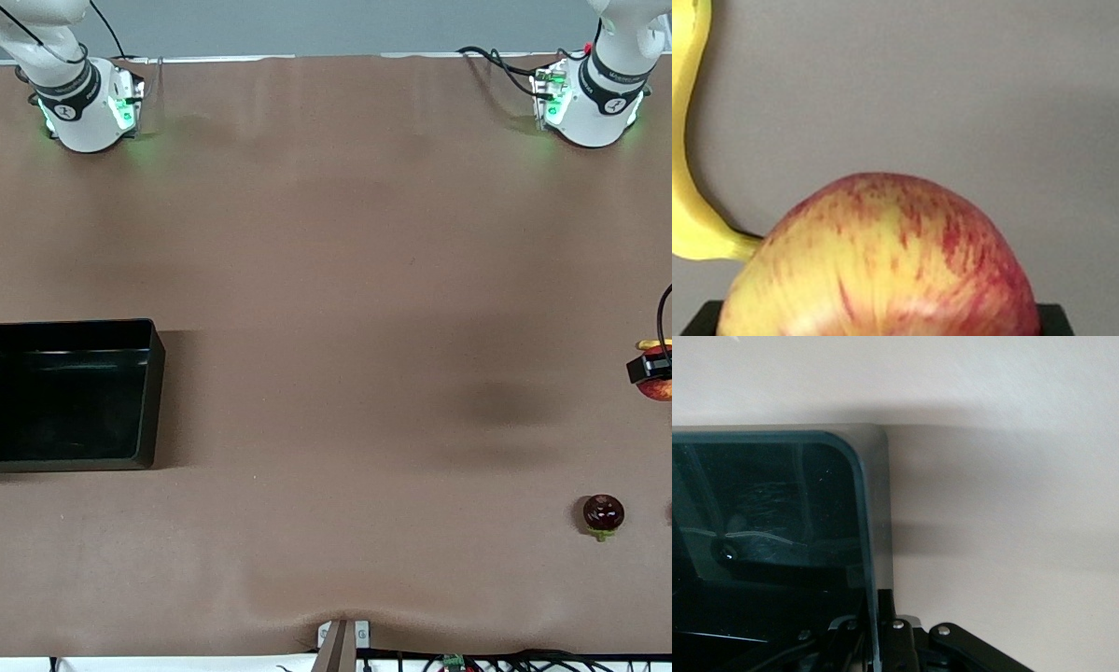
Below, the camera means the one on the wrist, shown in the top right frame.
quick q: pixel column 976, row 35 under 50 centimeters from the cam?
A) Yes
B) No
A
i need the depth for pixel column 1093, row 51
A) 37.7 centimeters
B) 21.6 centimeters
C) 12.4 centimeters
A
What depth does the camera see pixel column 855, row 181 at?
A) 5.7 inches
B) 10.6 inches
A
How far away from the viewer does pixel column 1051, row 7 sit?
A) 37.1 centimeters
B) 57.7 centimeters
A
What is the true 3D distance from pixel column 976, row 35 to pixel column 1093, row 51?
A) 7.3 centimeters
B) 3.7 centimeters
A
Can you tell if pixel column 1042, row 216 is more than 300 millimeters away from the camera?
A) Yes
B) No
A
